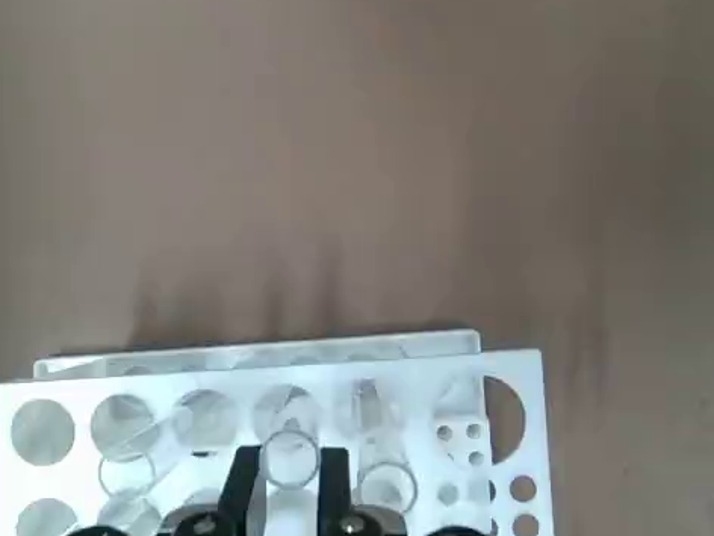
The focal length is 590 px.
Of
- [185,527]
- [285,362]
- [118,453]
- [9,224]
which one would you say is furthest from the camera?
[9,224]

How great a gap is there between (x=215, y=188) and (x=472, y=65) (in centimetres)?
14.3

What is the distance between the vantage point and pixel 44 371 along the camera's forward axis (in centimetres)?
27.7

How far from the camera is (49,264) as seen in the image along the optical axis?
0.287 m

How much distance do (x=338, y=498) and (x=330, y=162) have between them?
0.653 ft

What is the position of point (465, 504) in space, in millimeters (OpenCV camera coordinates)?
(36, 78, 195)

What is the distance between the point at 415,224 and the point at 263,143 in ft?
0.282

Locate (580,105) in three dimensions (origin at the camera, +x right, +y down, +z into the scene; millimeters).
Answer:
(111, -81, 297)

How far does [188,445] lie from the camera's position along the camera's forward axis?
0.634 ft

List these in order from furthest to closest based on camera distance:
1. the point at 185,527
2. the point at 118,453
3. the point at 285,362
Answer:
1. the point at 285,362
2. the point at 118,453
3. the point at 185,527

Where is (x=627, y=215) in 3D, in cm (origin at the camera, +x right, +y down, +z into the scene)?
(13.3, -2.6, 29.5)

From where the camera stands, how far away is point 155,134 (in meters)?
0.291

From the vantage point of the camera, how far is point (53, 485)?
0.630 feet

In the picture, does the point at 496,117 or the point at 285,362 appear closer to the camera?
the point at 285,362

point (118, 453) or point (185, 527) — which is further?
point (118, 453)

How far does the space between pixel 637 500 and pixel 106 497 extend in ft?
0.807

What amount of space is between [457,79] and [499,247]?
8.7cm

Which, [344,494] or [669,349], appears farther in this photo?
[669,349]

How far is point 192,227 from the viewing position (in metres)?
0.290

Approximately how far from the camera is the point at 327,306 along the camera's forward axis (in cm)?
29.0

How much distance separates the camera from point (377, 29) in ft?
0.968

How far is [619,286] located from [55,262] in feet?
0.924

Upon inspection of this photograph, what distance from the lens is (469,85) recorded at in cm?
29.6
